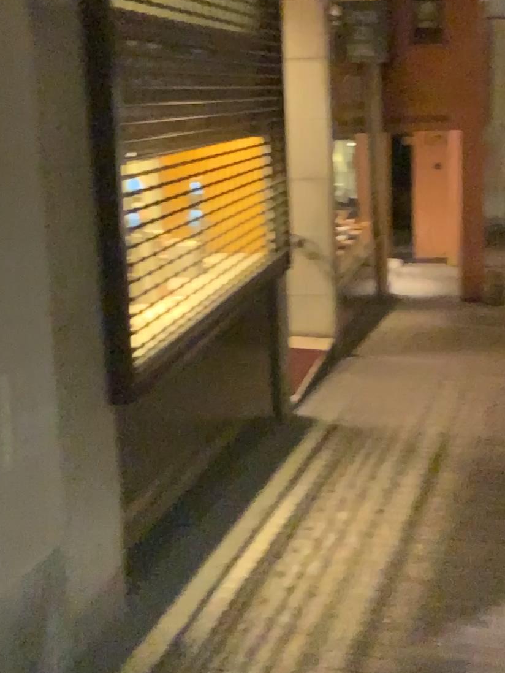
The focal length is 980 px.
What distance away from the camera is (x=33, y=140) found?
293 cm

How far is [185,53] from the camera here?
4114 millimetres

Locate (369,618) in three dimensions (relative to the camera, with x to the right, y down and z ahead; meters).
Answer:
(0.42, 1.01, 3.64)

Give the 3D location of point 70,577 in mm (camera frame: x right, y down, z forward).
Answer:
(-586, 771, 3315)

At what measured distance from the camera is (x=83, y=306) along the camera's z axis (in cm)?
333

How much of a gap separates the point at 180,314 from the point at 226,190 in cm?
81

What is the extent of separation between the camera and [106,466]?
141 inches

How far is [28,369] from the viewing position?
9.64ft

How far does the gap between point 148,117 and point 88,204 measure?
24.3 inches

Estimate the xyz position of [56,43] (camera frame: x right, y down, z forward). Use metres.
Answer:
(-0.62, -0.93, 3.07)

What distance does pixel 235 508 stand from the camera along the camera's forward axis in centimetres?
472

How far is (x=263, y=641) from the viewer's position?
11.4 feet

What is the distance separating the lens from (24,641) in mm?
2998

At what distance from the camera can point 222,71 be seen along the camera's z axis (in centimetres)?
459
